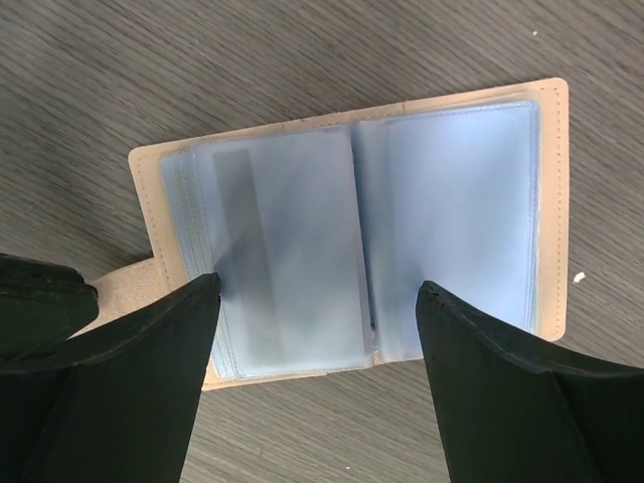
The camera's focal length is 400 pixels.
The card holder at 352,231 sits on which side of the fingers, left or right?
Answer:
Right.
At what distance from the camera does the card holder at 352,231 appear? Roughly is fine.
Answer:
Around 14 centimetres.
